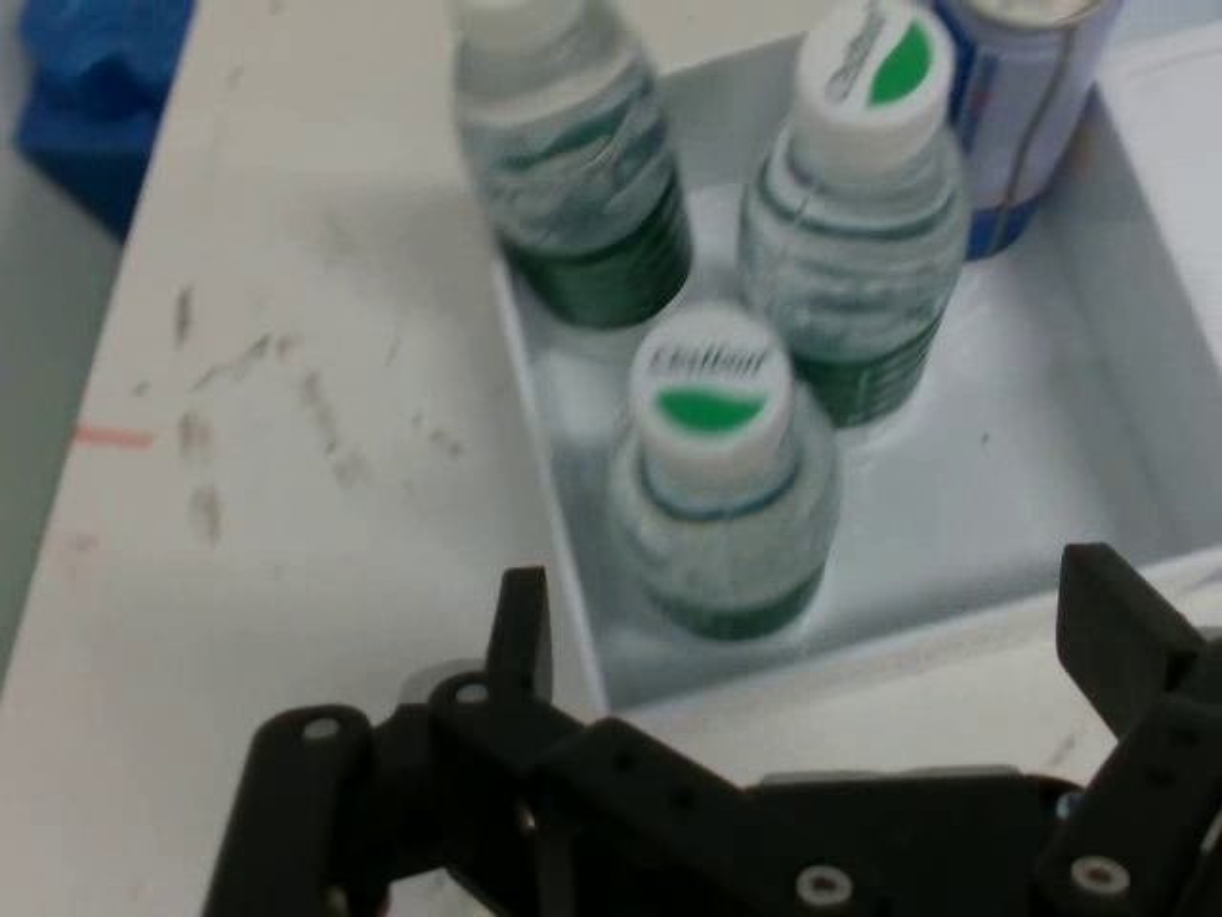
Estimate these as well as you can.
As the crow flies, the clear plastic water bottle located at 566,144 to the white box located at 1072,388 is 21.1 cm.
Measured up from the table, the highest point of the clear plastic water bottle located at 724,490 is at 18.6 cm.
